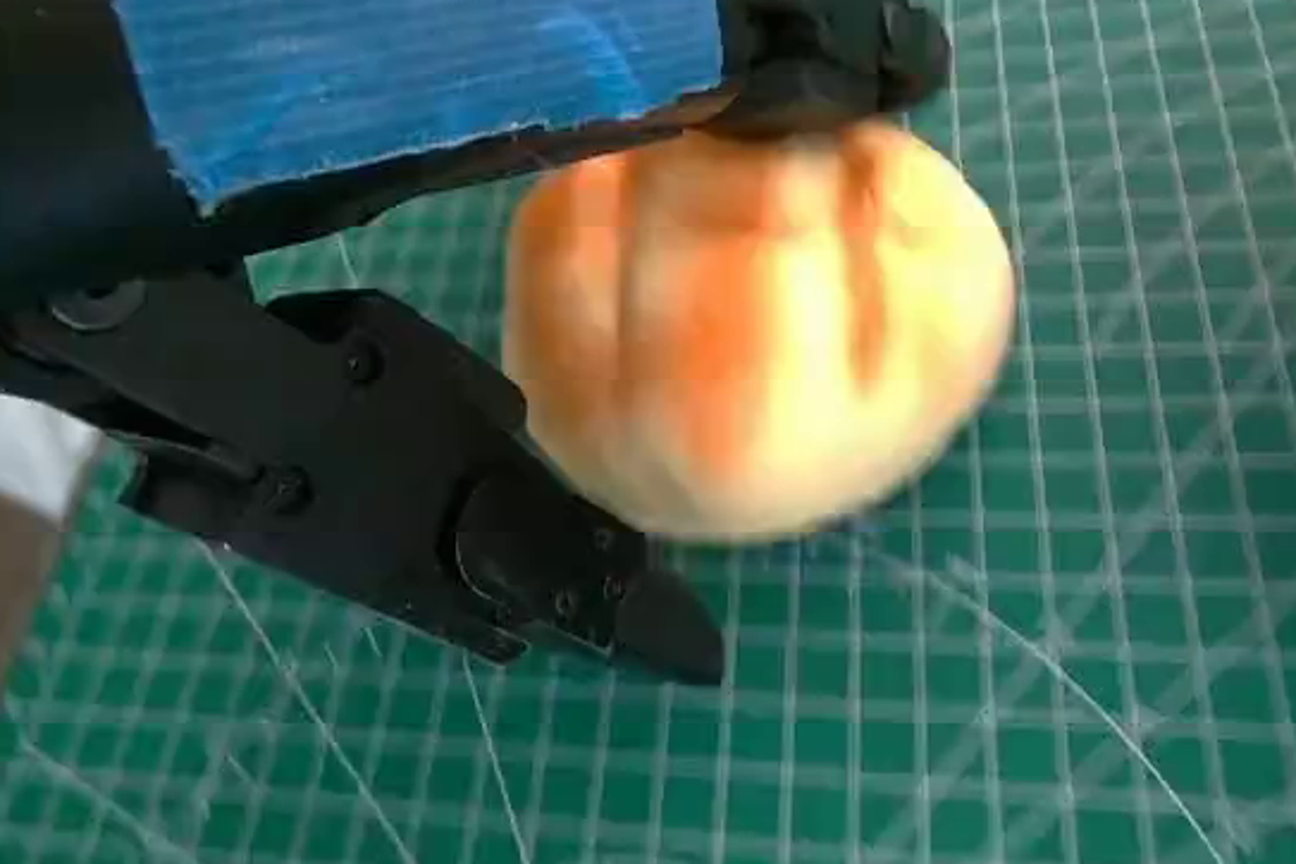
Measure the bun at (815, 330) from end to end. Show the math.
Real span ~ 7.6 cm
Opposite edges: (503, 351), (1013, 317)
Span in the image = sqrt((1013 - 503)**2 + (351 - 317)**2) = 511 px
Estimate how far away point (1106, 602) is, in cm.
13.8
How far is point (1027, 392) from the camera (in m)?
0.156
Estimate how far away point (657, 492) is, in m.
0.134
